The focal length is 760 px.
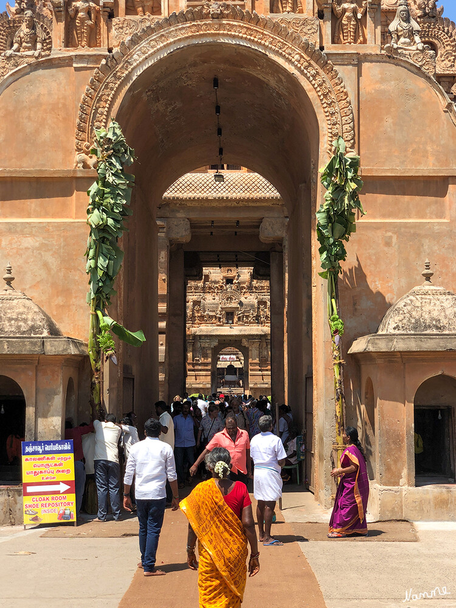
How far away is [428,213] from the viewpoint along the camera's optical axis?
11.8 m

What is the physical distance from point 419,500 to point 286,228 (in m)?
11.2

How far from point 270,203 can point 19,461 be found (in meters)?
10.4

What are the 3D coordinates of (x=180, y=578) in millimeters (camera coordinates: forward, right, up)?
(7266, -458, -2635)

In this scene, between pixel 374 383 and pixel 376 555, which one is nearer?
pixel 376 555

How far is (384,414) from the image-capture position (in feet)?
33.5

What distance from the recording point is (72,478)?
998cm

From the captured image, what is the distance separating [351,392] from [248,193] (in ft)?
32.5

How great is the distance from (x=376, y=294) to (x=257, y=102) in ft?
14.6

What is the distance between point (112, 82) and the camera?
11641 millimetres

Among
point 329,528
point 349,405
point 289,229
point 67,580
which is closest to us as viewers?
point 67,580

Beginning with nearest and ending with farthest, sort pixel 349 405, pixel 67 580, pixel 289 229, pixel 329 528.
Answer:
pixel 67 580 → pixel 329 528 → pixel 349 405 → pixel 289 229

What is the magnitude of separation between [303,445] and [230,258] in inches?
503

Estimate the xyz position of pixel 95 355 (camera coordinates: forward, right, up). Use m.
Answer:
(10.92, -1.92, -0.74)

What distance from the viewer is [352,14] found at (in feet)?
39.4

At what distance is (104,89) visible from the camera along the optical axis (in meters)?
11.6

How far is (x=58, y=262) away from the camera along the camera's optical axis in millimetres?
11586

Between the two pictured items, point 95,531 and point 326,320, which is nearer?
point 95,531

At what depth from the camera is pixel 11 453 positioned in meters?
11.9

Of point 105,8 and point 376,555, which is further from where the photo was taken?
point 105,8

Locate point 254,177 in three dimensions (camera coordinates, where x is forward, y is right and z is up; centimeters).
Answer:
(2052, 72, 342)

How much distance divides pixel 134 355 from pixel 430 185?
19.0 ft

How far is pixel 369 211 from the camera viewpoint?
1170 cm
